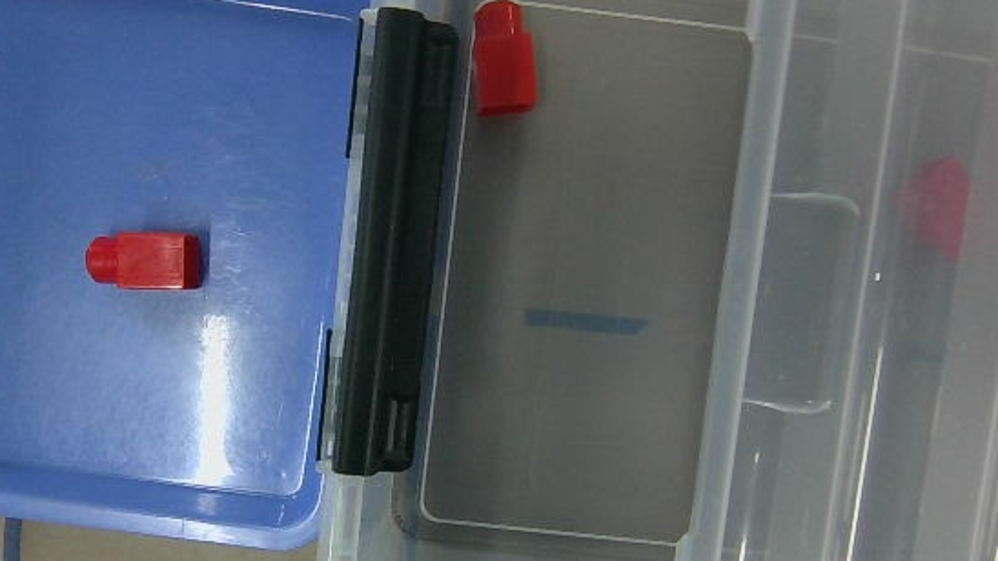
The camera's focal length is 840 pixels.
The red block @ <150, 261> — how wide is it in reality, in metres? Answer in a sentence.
It measures about 0.030 m.

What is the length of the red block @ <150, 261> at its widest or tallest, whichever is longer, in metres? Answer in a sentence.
It's 0.061 m long.

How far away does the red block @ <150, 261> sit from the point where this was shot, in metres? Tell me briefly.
0.463 m.

